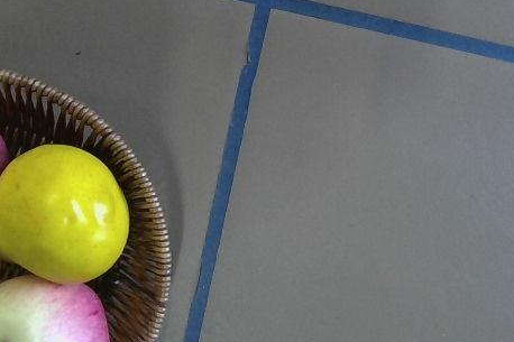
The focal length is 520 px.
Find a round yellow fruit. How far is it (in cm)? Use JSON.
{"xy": [57, 219], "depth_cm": 26.1}
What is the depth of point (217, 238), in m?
0.349
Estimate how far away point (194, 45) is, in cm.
33.6
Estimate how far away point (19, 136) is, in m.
0.322
